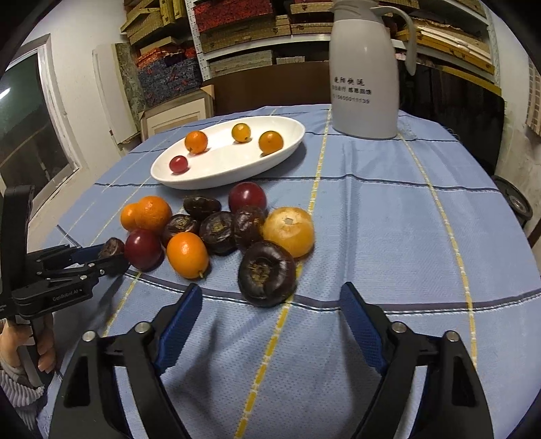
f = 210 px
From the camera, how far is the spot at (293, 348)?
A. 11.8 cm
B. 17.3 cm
A
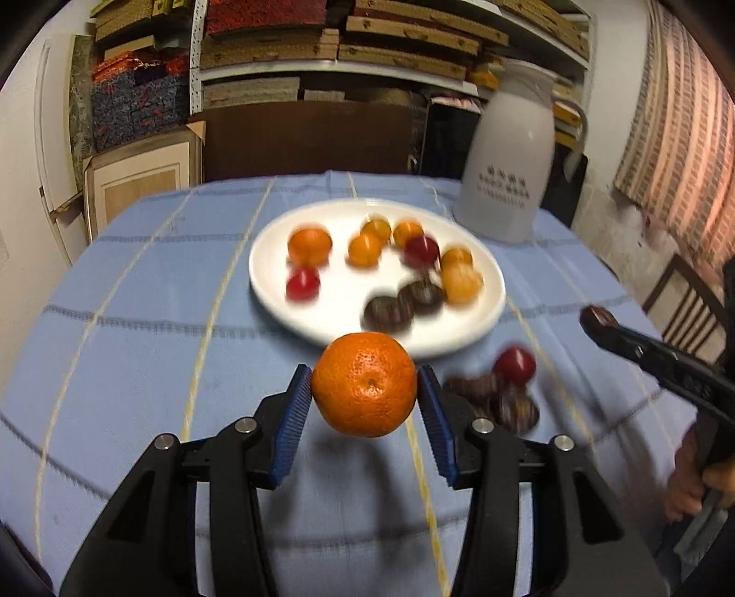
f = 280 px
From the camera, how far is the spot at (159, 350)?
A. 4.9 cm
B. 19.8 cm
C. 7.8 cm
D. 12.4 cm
B
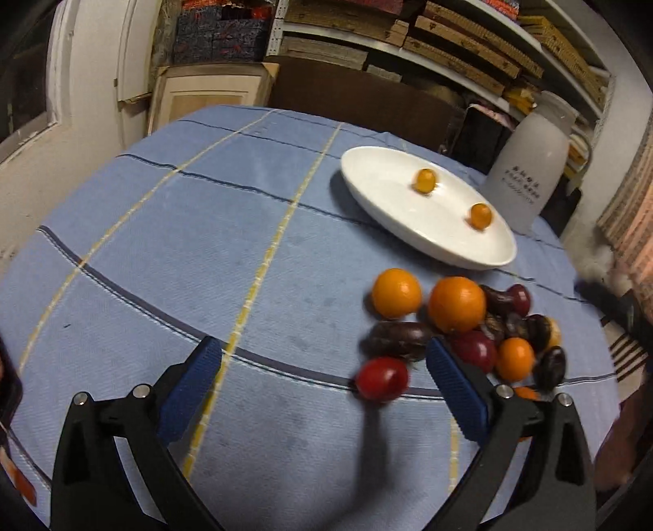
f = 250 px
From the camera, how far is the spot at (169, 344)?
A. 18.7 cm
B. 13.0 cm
B
